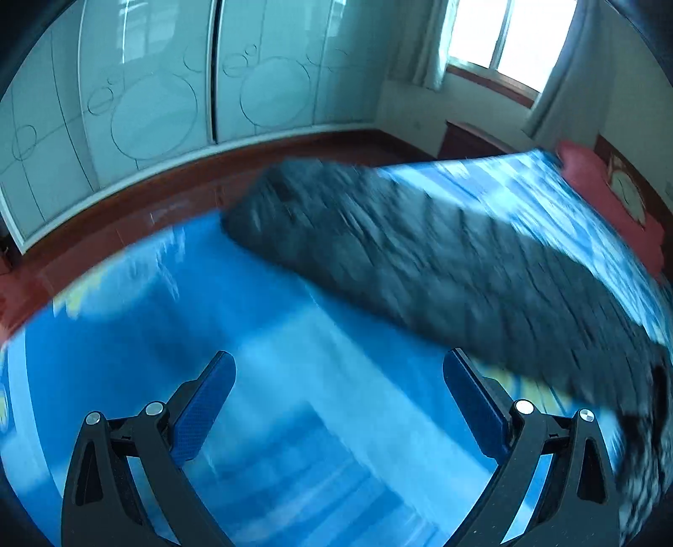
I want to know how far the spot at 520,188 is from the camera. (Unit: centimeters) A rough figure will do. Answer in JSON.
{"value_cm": 41}

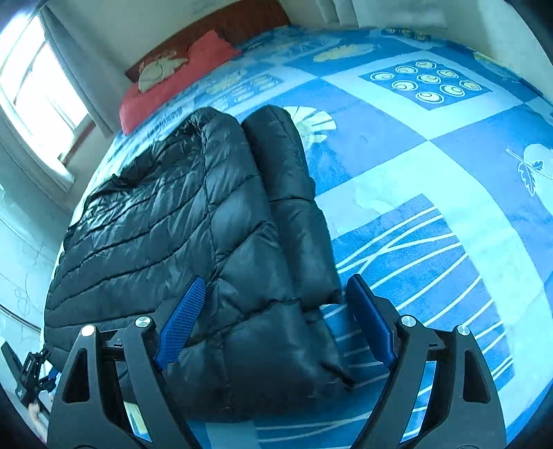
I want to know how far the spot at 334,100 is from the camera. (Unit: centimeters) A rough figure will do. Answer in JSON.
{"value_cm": 22}

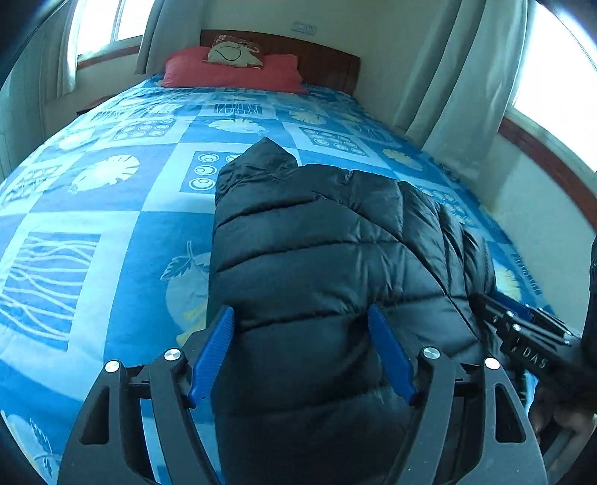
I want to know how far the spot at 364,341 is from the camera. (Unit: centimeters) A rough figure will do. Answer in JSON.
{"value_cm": 11}

